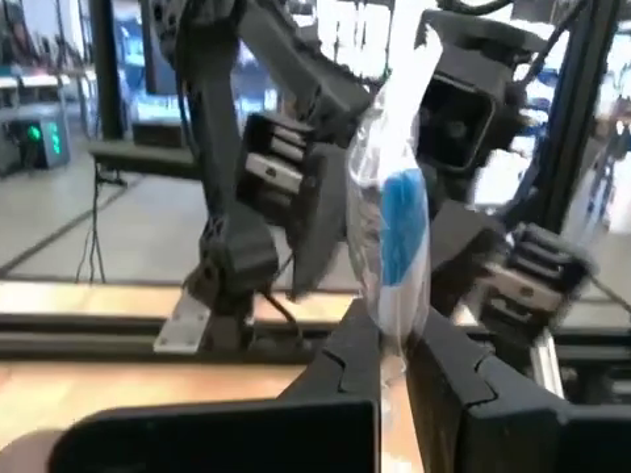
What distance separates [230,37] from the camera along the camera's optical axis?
0.44 meters

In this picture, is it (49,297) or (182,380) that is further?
(49,297)

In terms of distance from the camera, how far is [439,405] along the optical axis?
0.07m

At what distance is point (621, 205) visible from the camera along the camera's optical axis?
3507 mm

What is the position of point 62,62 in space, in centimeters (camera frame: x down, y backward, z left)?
(-181.9, -466.5, 263.1)

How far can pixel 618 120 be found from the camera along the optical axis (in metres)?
3.71

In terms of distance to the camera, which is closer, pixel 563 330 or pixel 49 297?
pixel 563 330

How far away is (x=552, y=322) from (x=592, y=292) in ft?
9.51

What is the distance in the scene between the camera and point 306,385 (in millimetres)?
64

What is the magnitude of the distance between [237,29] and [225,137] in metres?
0.11

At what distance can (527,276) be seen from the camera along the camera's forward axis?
0.20m

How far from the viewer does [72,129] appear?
4.84 m

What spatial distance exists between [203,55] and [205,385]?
349mm

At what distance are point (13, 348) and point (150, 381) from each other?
6.31 inches

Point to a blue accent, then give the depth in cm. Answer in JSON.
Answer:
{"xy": [391, 209], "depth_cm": 7.7}

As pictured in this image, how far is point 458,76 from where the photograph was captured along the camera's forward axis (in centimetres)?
19.0

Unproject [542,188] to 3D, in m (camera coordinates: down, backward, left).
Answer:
(-0.052, -0.441, -0.246)

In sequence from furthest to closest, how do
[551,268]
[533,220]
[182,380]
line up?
[182,380]
[533,220]
[551,268]
